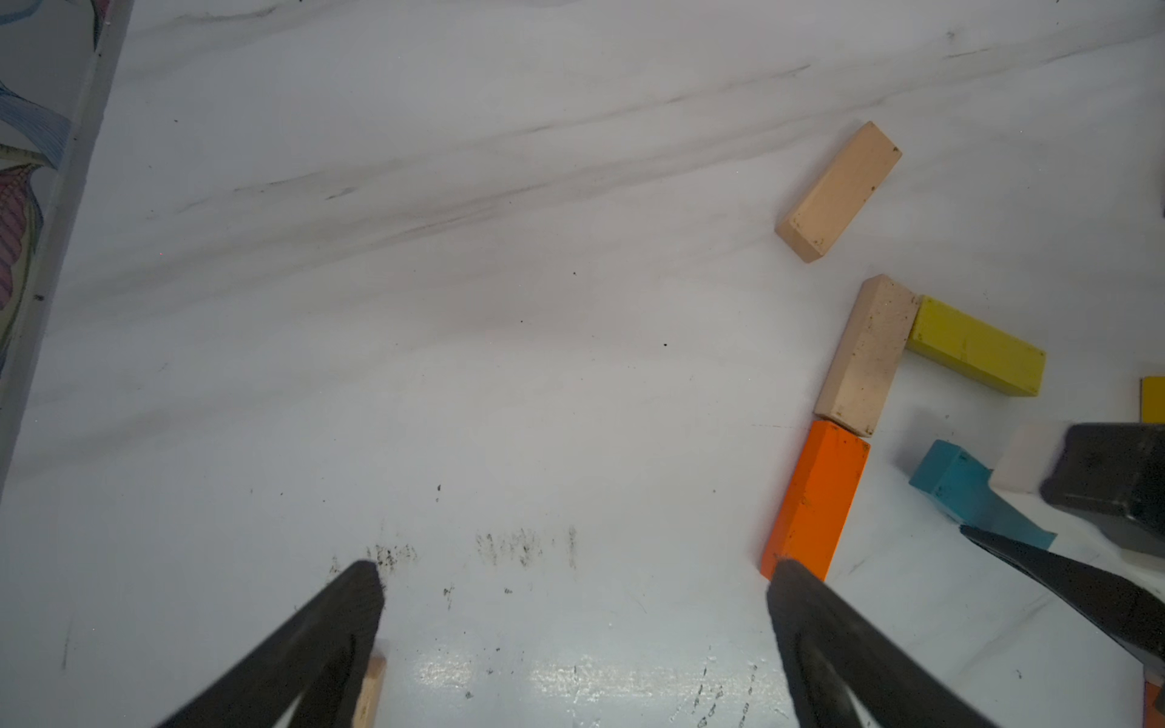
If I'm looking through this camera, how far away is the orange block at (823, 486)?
22.3 centimeters, roughly.

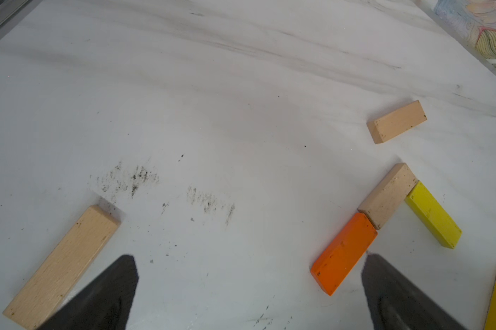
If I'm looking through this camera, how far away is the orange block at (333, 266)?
25.6 centimeters, roughly.

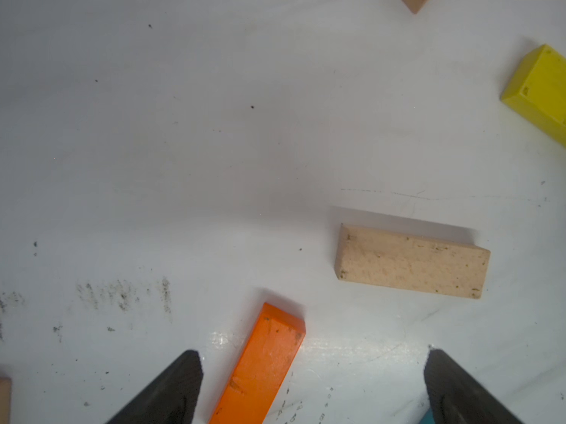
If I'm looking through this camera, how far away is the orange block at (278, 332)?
14.7 centimeters, roughly.

